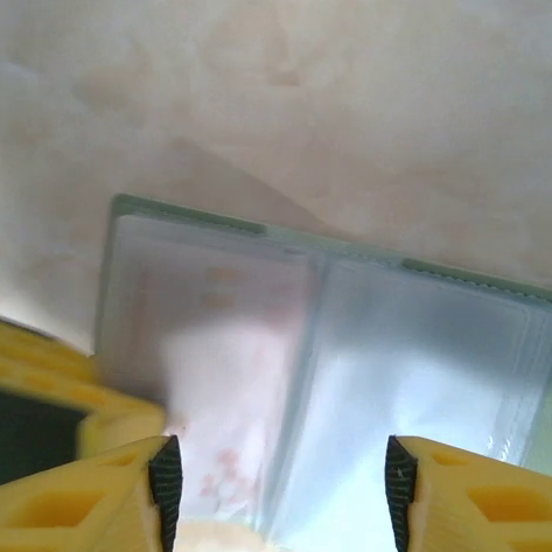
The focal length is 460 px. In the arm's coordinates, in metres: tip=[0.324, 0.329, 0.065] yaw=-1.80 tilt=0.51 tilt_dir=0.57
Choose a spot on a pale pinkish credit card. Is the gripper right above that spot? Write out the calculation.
Pale pinkish credit card: pixel (229, 339)
Where the gripper would land: (342, 388)
Gap right in the image ≈ -0.037 m
Gap up in the image ≈ 0.013 m
Image right, in the arm's axes = (cos(yaw), sin(yaw)) = (cos(-1.80), sin(-1.80)) = (-0.227, -0.974)
Image up, in the arm's axes = (-sin(yaw), cos(yaw)) = (0.974, -0.227)
Move = gap right × image right + gap up × image up = -0.037 × (-0.227, -0.974) + 0.013 × (0.974, -0.227) = (0.021, 0.033) m
Target = tip + move = (0.324, 0.329) + (0.021, 0.033) = (0.345, 0.362) m
Length of the move = √(0.021² + 0.033²) = 0.039 m
Lined up (within 0.02 m)? 0.039 ≥ 0.02, so no
